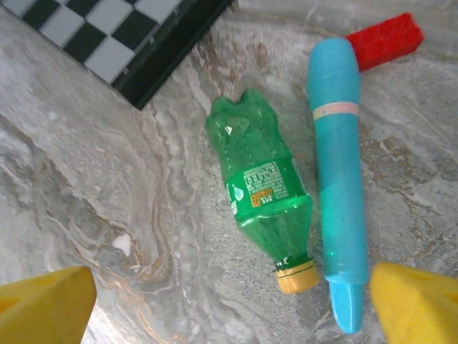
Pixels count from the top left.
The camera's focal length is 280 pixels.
Do you agree or disagree: the gripper isn't to the right of the teal pen-like tube in the wrist camera image. Answer: agree
If you push the teal pen-like tube toward the centre of the photo, on which side of it are you, left or right? Answer: right
